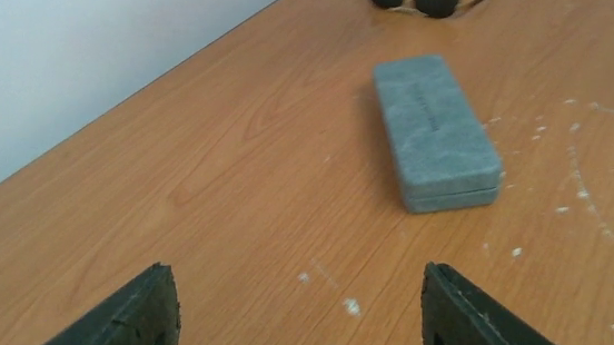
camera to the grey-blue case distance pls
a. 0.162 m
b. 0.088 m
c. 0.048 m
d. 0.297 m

d.

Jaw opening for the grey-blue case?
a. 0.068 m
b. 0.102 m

a.

